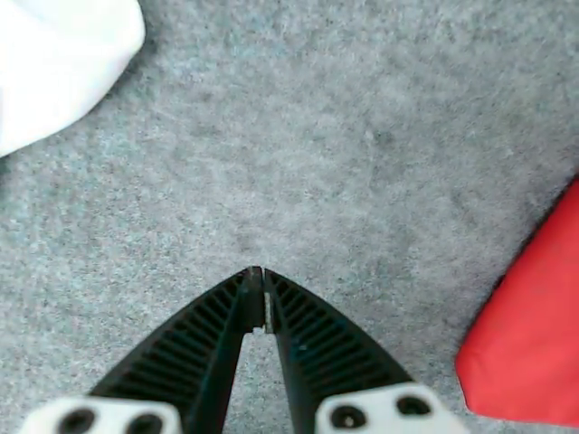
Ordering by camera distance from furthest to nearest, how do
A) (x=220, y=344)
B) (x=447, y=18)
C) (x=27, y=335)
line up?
(x=27, y=335)
(x=447, y=18)
(x=220, y=344)

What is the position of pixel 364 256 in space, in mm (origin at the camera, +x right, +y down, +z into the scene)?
(45, 23, 218)

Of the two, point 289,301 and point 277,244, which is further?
point 277,244

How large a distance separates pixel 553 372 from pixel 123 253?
249mm

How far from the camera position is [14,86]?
0.573 feet

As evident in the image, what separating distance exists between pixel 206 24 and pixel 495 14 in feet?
0.388

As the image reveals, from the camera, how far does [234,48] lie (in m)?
0.177

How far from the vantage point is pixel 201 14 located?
0.559ft

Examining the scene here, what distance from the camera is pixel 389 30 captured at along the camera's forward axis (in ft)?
0.564

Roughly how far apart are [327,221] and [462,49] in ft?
0.318

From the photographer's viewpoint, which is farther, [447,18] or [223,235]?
[223,235]

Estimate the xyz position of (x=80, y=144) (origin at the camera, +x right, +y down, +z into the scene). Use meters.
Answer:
(-0.092, -0.032, 0.191)

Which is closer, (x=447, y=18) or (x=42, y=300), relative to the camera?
(x=447, y=18)

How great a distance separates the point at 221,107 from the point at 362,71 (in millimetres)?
65

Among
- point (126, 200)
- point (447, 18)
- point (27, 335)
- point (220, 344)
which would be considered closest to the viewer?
point (220, 344)

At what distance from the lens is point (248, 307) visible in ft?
0.396

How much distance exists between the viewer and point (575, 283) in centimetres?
20.7

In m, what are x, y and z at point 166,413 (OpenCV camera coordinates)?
(-0.020, 0.036, 0.073)

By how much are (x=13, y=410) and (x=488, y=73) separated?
0.338m

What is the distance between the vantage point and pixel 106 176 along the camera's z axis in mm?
197

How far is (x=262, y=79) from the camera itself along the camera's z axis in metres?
0.183

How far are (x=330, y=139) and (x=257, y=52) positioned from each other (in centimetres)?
5.1

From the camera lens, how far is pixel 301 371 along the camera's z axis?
0.291 feet
